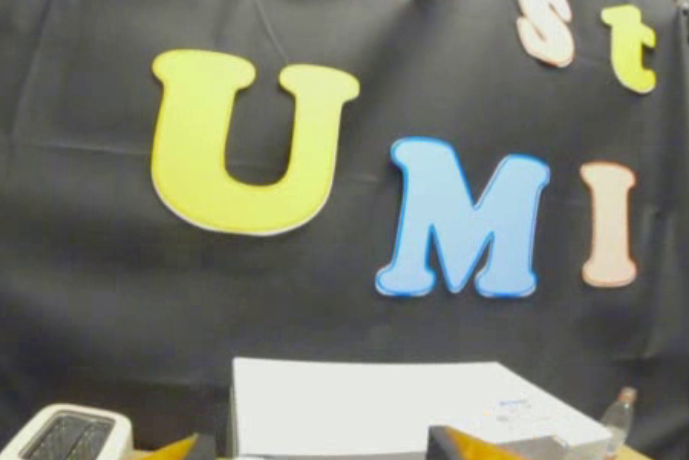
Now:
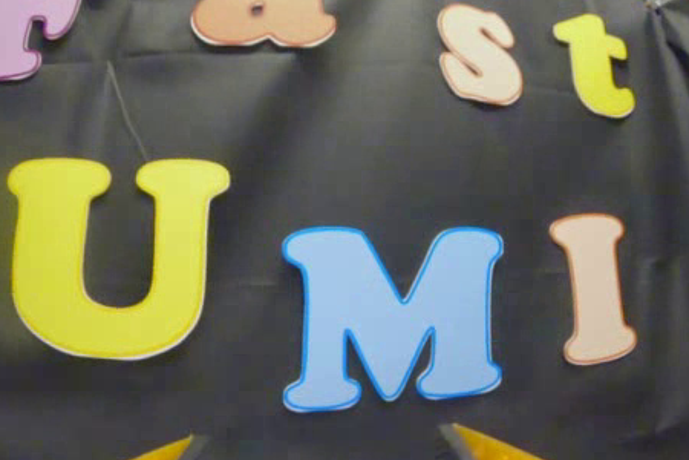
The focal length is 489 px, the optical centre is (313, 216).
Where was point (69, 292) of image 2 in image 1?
[210, 168]
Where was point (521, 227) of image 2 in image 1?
[561, 165]
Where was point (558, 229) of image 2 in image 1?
[587, 171]
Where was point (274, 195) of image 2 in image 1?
[381, 110]
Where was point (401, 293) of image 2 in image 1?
[474, 201]
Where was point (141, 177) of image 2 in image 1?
[284, 76]
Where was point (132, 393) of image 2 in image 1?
[246, 269]
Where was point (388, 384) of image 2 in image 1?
[455, 277]
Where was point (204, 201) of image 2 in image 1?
[337, 104]
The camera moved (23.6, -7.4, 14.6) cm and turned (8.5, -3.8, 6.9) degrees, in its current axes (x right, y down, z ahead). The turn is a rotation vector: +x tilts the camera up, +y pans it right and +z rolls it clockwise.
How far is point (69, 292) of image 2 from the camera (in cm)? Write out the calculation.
Match in image 1: (210, 168)
Lens distortion: too large to triangulate
Estimated depth ≈ 63.5 cm
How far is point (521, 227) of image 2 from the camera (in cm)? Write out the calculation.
Match in image 1: (561, 165)
Lens distortion: too large to triangulate
Estimated depth ≈ 80.4 cm
